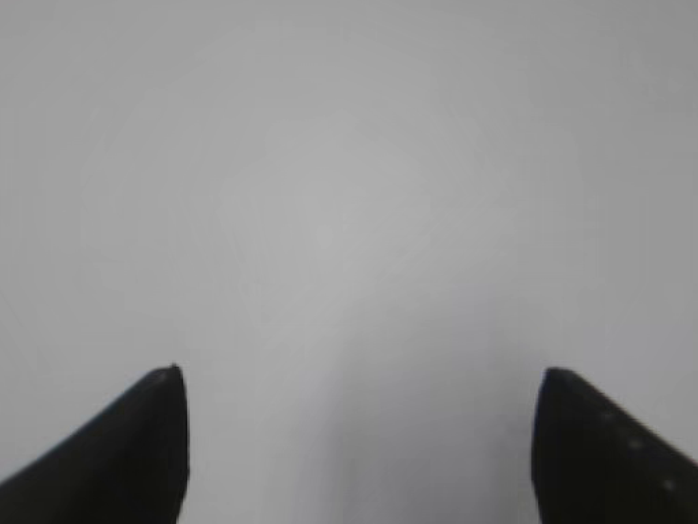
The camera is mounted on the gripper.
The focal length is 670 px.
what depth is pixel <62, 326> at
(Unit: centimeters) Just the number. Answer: 34.3
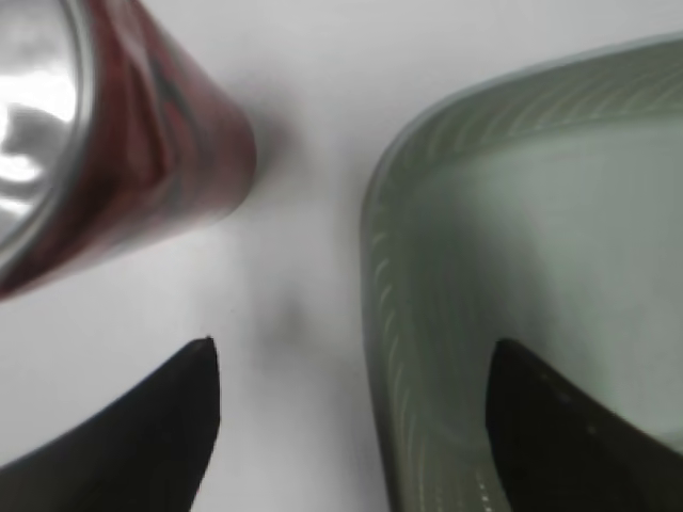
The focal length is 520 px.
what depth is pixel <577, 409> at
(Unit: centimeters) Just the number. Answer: 8.7
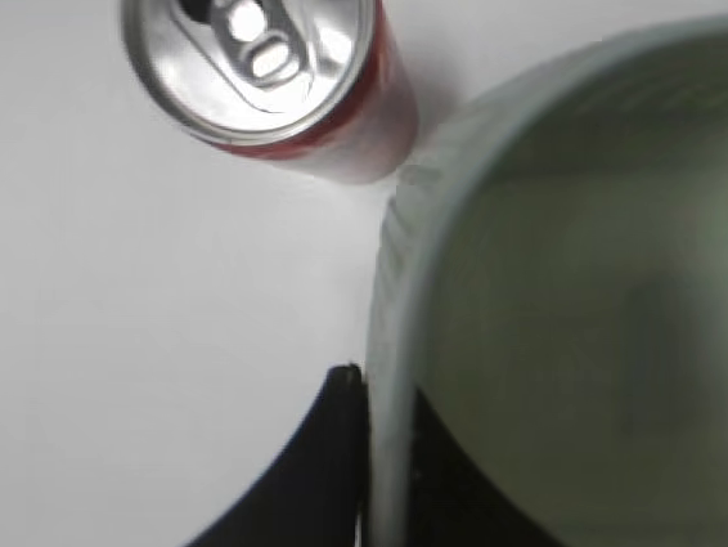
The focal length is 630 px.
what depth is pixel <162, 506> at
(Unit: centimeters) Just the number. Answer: 30.7
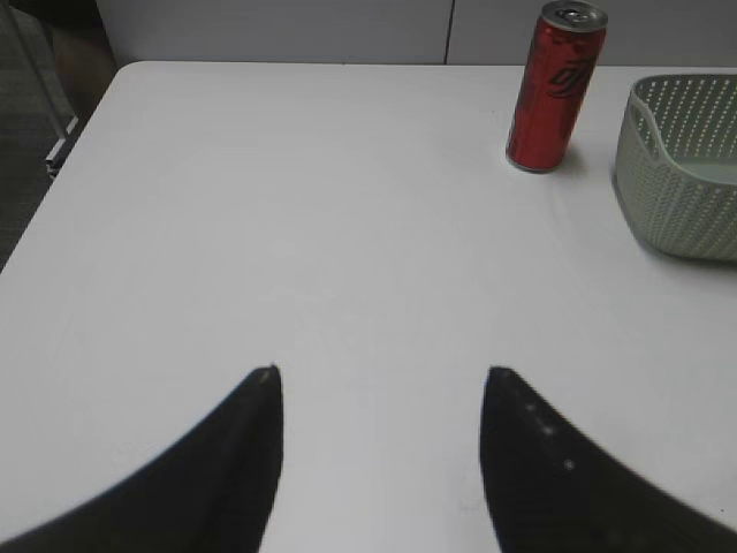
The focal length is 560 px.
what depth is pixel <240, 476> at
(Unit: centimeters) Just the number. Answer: 8.8
